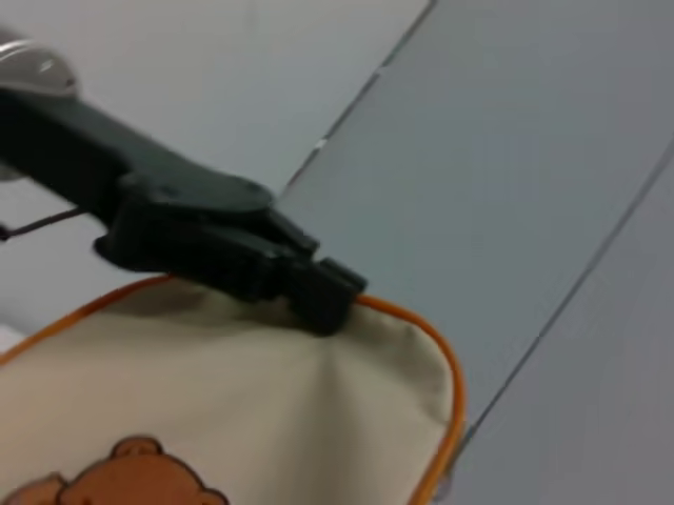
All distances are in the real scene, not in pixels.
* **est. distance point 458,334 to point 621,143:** 27.7 cm
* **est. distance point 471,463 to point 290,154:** 47.3 cm
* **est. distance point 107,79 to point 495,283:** 48.4 cm
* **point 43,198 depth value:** 71.9 cm
